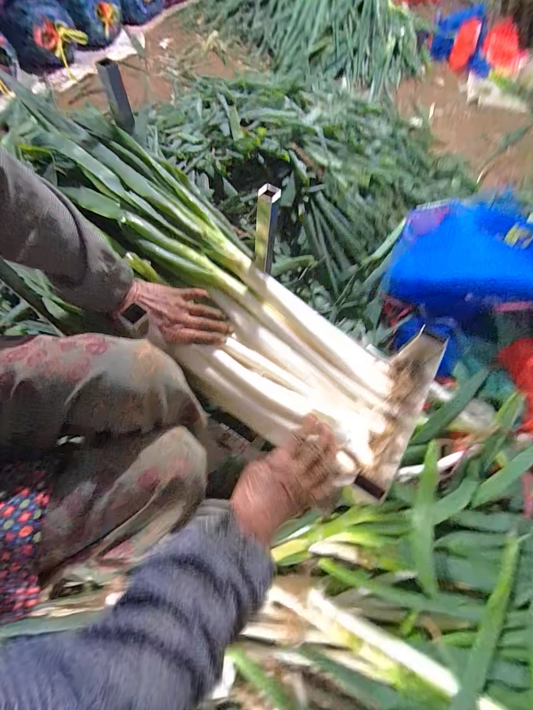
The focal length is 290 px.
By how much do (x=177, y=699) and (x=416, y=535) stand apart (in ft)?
1.484

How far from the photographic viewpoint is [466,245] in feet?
2.611

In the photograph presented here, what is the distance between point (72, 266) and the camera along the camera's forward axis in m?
0.345

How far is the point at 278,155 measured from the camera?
2.666ft

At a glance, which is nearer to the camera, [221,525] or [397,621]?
[221,525]

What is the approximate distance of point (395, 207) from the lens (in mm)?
907

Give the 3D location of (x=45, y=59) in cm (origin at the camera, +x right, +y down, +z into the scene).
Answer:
(-91.7, -122.5, 123.1)

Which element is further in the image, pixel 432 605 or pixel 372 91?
pixel 372 91

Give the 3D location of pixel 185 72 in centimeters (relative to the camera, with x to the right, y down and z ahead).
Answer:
(-37.6, -131.3, 137.3)

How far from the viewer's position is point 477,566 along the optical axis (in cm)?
52.2

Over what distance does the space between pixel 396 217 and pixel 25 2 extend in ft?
5.427

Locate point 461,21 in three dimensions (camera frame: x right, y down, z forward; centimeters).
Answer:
(98.4, -168.4, 148.2)

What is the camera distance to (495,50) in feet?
4.673

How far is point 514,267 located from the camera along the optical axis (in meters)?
0.745

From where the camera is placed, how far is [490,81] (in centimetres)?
153.4

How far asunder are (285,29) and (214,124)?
90.5cm

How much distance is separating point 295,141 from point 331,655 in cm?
118.1

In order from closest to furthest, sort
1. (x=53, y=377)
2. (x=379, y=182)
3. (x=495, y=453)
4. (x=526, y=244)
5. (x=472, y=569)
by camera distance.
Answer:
(x=53, y=377) < (x=472, y=569) < (x=495, y=453) < (x=526, y=244) < (x=379, y=182)

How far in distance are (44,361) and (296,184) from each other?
80.1 centimetres

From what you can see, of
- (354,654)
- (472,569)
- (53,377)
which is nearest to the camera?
(53,377)

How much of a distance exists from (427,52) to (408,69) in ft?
0.742

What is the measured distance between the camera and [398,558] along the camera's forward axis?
1.719 ft

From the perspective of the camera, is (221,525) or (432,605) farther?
(432,605)
